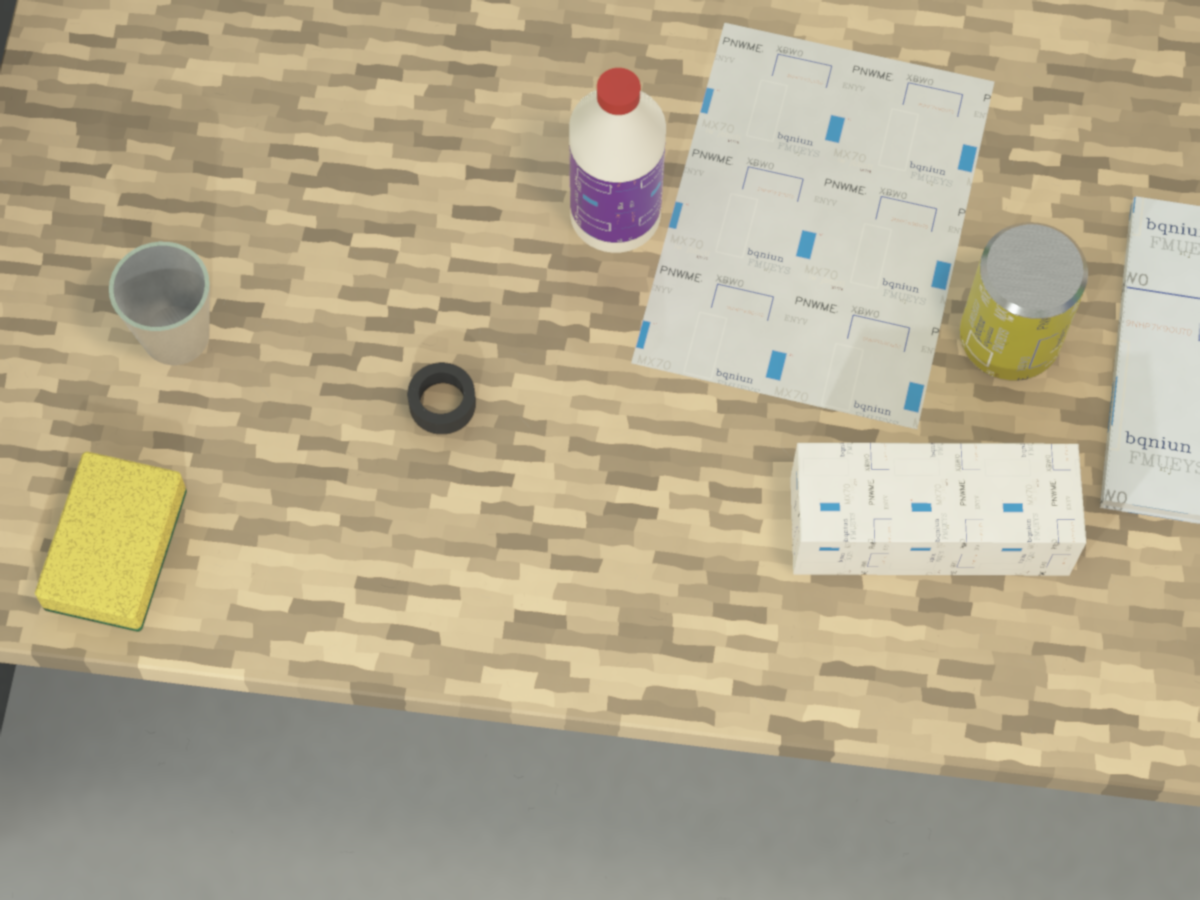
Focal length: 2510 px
Not the pixel distance, the real one: how far is the cup seen at <164, 300> from the sponge seen at <111, 541>?
0.6 ft
I need to know if the can seen at <1023, 300> is closer than 10 ft to the camera.
yes
The cup seen at <164, 300>: more than 10 ft from the lens or not?
no
What distance is point <710, 168> from the camera at?
6.1 ft
So how far is the can seen at <1023, 300> from point <813, 748>?
1.1 ft
